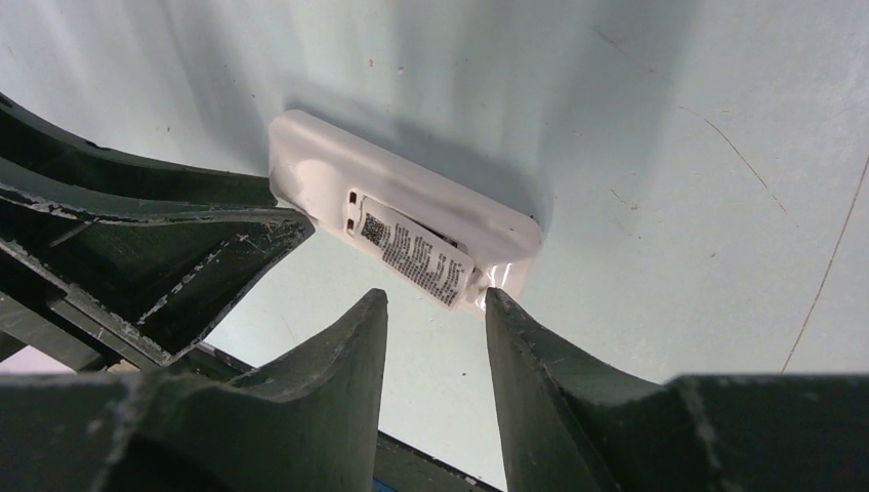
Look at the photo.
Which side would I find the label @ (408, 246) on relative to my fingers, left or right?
left
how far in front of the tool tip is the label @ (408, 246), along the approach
0.028 m
